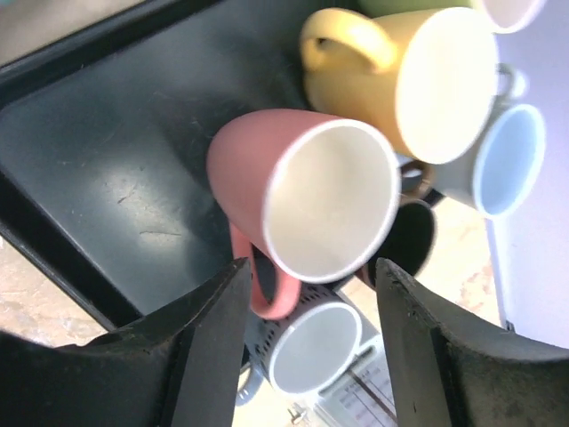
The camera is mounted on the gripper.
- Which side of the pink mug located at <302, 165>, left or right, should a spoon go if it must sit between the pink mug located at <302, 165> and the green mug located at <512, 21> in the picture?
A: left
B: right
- B
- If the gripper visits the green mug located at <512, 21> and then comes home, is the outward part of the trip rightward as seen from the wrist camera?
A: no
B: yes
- B
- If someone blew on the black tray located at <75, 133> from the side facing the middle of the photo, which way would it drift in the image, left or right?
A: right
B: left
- B
